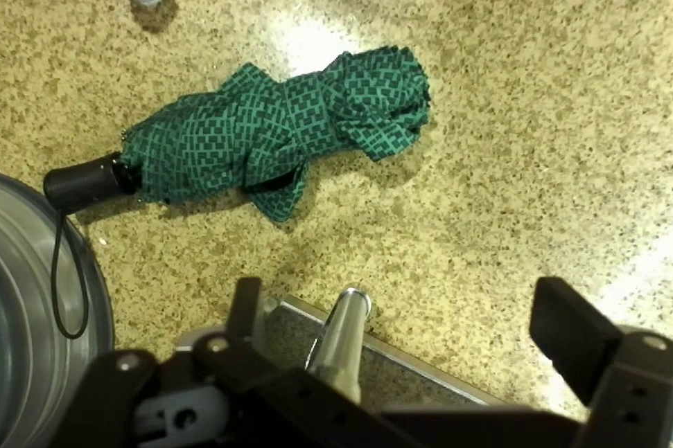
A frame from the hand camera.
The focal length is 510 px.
Input: What distance is there between the handle seen at (x=85, y=182) and the green umbrella seen at (x=220, y=141)?
a. 0.06 meters
b. 0.11 meters
Output: b. 0.11 meters
Input: I'm about to grab the handle seen at (x=85, y=182). How wide is it?
a. 0.06 meters
b. 0.14 meters
c. 0.29 meters
d. 0.03 meters
Output: d. 0.03 meters
Input: What's the depth to the handle seen at (x=85, y=182)?
a. 0.36 meters
b. 0.53 meters
c. 0.25 meters
Output: a. 0.36 meters
